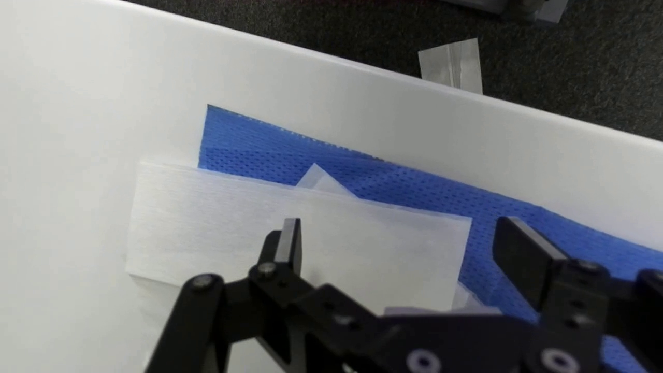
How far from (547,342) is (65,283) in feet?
1.085

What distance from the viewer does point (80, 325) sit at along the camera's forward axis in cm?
28.8

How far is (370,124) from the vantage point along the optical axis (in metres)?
0.193

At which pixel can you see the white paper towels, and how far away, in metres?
[383, 253], 0.192 metres

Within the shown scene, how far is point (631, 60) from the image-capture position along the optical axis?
88.3 centimetres

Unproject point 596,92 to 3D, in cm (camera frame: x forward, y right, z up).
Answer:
(91.6, 69.8, 24.2)

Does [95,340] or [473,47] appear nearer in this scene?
[95,340]

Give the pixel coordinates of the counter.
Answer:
[77,119]

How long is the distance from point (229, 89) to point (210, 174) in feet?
0.170

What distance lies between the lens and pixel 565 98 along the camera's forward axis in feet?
3.070

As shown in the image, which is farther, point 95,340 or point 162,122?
point 95,340

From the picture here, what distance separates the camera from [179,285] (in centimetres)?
22.2

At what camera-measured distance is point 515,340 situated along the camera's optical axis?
0.257 ft

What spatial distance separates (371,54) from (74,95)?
911mm

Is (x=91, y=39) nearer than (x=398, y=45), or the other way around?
(x=91, y=39)

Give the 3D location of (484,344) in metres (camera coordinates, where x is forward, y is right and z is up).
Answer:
(0.078, 0.035, -0.035)

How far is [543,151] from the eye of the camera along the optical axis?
174mm

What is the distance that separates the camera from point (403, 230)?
18.6 centimetres

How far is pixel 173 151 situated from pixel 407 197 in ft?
0.491
